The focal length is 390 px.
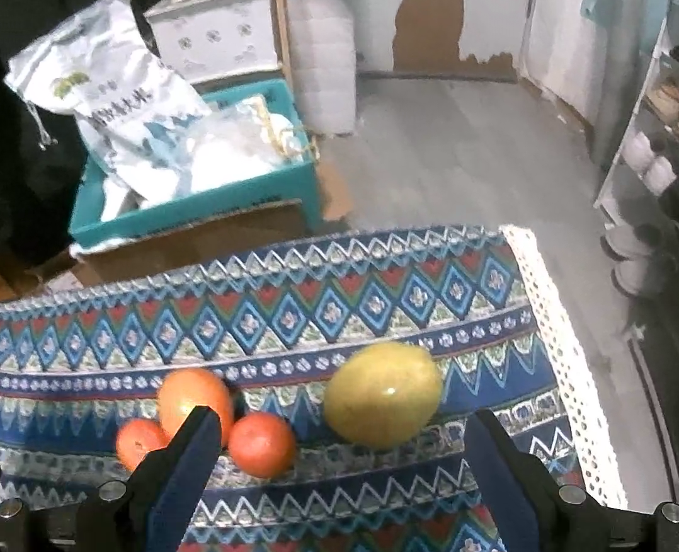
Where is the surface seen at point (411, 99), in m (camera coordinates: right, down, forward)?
(0.268, -0.672, 1.349)

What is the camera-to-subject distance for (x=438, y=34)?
133.3 cm

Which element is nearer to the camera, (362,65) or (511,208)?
(511,208)

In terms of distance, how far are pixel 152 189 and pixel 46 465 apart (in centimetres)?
39.0

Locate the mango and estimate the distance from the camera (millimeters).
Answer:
[383,396], 227 millimeters

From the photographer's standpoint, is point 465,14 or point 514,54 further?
point 514,54

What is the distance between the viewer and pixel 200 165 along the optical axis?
19.77 inches

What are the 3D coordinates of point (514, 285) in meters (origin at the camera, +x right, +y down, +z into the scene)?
(0.151, 0.005, 0.314)

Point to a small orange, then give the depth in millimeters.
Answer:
(261, 443), 232 millimeters

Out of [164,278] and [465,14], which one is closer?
[164,278]

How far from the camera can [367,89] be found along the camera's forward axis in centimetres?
141.2

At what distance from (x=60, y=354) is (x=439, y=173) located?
0.999 metres

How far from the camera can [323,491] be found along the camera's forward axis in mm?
244

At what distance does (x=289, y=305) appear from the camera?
0.330m

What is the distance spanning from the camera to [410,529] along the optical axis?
22.2 centimetres

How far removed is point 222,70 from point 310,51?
410mm

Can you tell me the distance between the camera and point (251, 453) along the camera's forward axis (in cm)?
23.0

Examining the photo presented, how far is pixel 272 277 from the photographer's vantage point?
337 mm

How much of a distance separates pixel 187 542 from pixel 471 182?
3.419 ft
